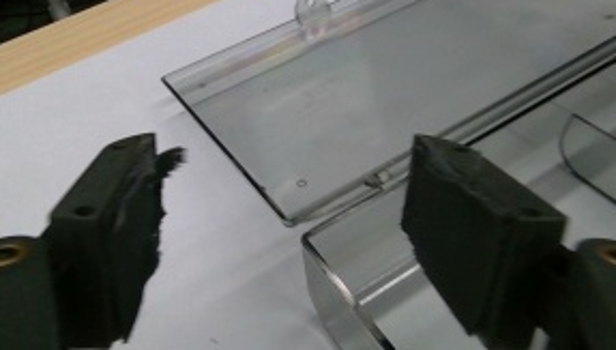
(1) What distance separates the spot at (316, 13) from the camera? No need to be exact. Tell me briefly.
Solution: The camera sees the spot at (316, 13) at a depth of 11in.
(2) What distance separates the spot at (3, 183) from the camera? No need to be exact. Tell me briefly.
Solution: The camera sees the spot at (3, 183) at a depth of 8in.
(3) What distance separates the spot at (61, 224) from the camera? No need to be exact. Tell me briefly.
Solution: The camera sees the spot at (61, 224) at a depth of 3in.
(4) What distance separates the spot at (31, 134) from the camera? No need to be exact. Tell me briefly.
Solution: The camera sees the spot at (31, 134) at a depth of 9in.
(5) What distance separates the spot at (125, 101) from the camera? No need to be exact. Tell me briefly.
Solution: The camera sees the spot at (125, 101) at a depth of 10in.
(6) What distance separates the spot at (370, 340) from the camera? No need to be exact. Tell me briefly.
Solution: The camera sees the spot at (370, 340) at a depth of 5in.
